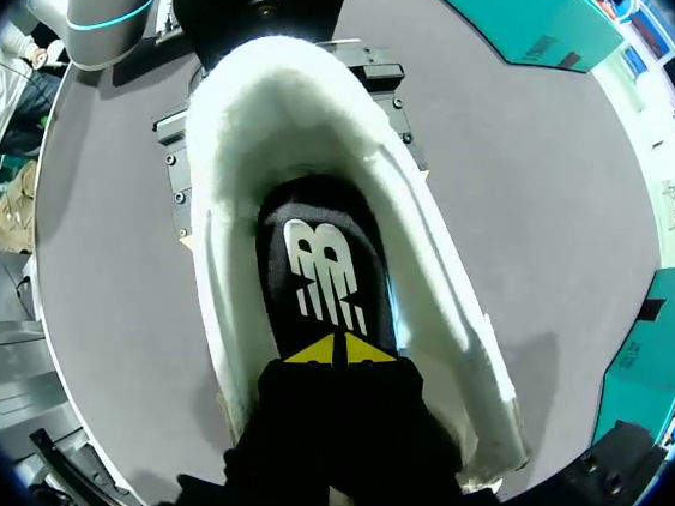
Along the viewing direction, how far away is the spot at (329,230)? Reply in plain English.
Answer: Approximately 0.11 metres.
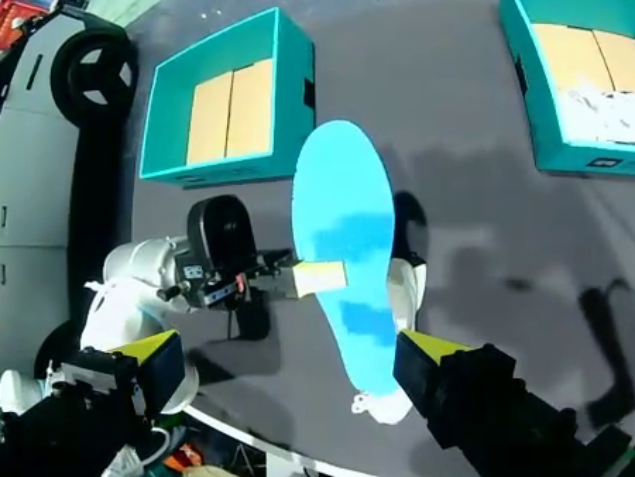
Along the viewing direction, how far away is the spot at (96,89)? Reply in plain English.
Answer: Approximately 1.85 metres.
